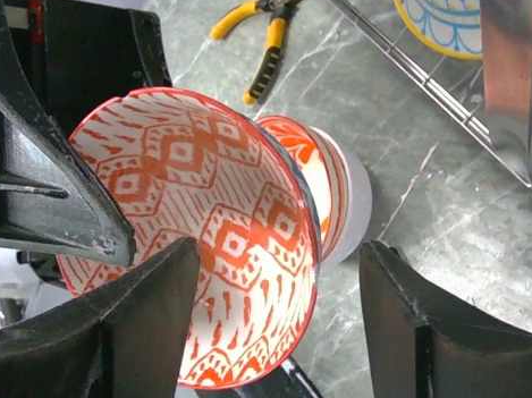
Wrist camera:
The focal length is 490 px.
Measured sideways from the fingers, the position of the bowl located at (203, 183) is 0.029m left.
Along the gripper's pointing direction, the bowl located at (203, 183) lies ahead of the fingertips by 0.037m.
